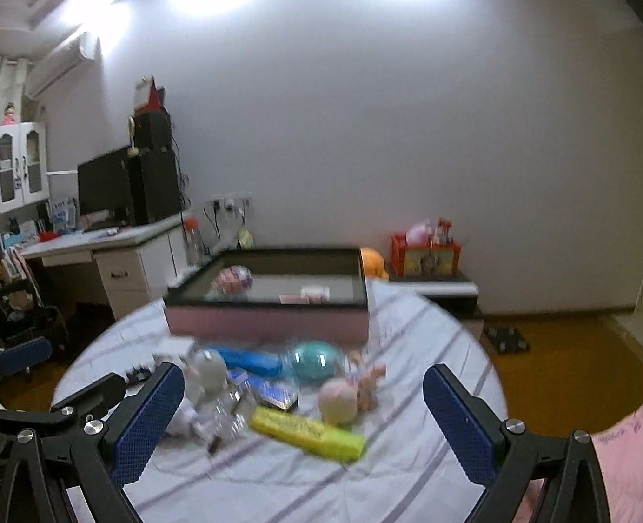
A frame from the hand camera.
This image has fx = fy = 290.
1. Work out how far the striped round tabletop near 308,492 is from the camera's viewpoint. Use centimeters.
approx. 15.4 centimetres
2. Work out how far the pink black-rimmed tray near 268,320 is from the camera's viewpoint. Use centimeters.
approx. 33.9 centimetres
3. Work out how far the yellow rectangular box near 308,432 is from the camera's viewpoint. Use centimeters.
approx. 20.0 centimetres
4. Work out how far pixel 222,97 is from the camera's viewpoint. Use centimeters.
approx. 128.5 centimetres
5. Work out how far pixel 456,359 is from the camera's viewpoint. Use centimeters.
approx. 28.8 centimetres
6. Work out how far pixel 242,362 is from the camera's viewpoint. Use centimeters.
approx. 28.9 centimetres
